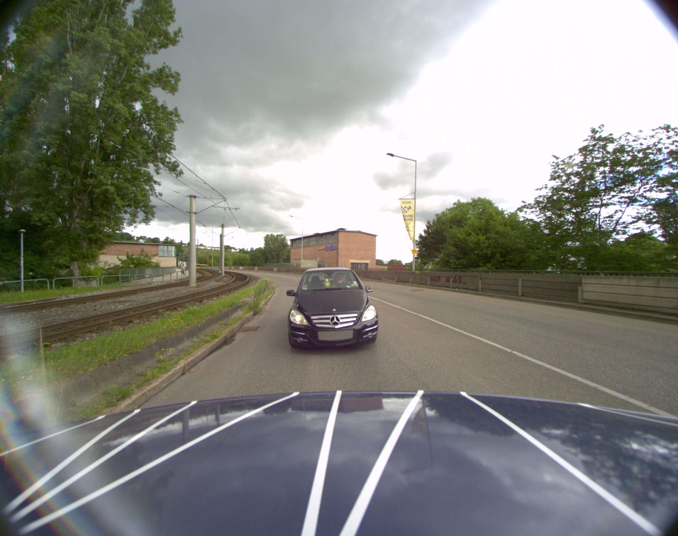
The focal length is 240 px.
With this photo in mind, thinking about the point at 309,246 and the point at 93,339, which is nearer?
the point at 93,339

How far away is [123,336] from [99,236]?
17164mm

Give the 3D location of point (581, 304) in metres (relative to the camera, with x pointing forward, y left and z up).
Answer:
(7.64, -7.73, -1.15)

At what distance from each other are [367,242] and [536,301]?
45.6 metres

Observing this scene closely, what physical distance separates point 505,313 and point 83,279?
25776 mm

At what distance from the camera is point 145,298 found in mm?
12611

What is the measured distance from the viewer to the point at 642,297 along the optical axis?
6298 mm

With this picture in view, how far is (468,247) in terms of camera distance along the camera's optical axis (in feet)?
65.7

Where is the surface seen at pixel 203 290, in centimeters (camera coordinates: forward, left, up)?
(1674, 932, -158)

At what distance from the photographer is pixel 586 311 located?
7.13 m

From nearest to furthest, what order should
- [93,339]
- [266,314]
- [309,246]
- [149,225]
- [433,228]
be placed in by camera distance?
[93,339], [266,314], [149,225], [433,228], [309,246]

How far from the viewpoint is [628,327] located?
232 inches

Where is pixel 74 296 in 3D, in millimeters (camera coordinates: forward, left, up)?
(12963, 14130, -1515)

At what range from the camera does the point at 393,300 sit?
11598 mm

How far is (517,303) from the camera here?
938 cm

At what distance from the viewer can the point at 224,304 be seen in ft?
29.5

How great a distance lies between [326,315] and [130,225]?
2308 cm

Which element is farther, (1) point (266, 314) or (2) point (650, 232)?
(2) point (650, 232)

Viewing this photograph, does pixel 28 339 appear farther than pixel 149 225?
No

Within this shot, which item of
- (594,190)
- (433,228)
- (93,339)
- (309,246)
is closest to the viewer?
(93,339)

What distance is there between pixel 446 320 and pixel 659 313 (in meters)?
4.99

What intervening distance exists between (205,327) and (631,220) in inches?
836

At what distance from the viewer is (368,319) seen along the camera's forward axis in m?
4.65
